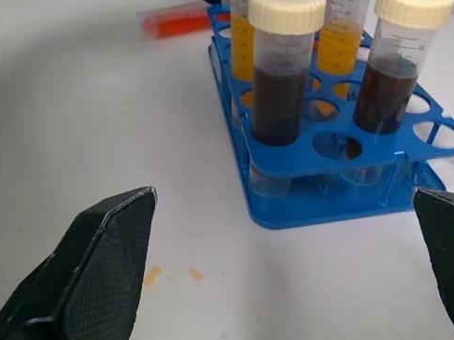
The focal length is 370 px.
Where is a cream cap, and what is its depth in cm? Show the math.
Location: (284, 8)
Endpoints: (249, 5), (324, 12)
Size in pixels = sqrt((324 - 249)^2 + (12 - 5)^2) = 75 px
Real size: about 3.2 cm
Depth = focal length * real size / size in pixels = 370 * 3.2 / 75 = 15.8 cm
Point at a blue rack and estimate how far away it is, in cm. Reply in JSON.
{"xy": [332, 186], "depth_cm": 22.9}
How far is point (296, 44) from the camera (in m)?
0.16
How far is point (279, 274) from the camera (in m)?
0.19
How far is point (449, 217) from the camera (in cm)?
8.3
